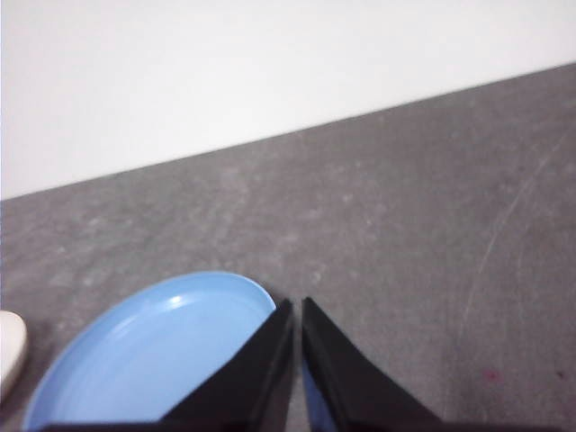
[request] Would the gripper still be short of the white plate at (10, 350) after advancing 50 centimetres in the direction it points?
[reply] No
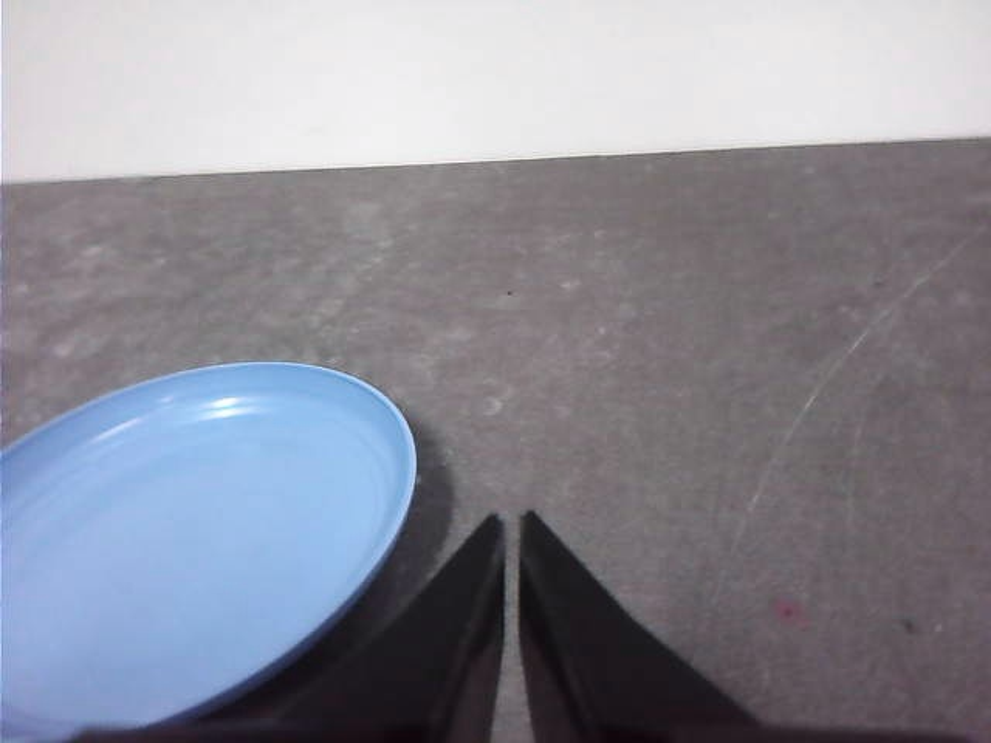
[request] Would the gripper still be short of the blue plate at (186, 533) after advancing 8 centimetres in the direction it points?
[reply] Yes
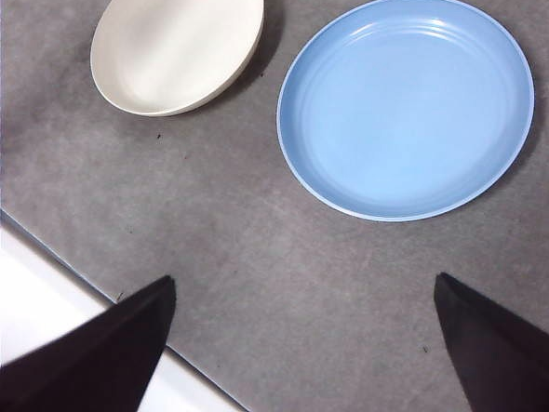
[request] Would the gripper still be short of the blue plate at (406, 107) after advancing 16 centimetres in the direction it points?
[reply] Yes
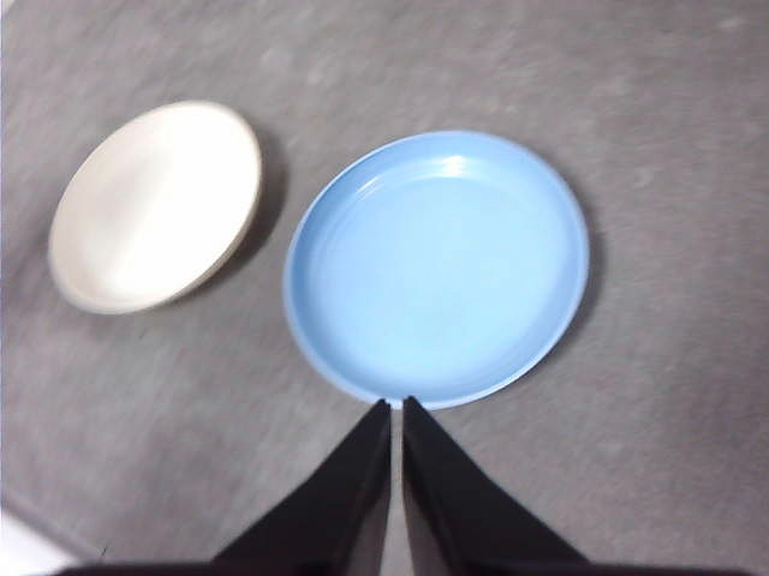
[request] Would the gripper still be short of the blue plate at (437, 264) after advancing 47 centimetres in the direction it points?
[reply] No
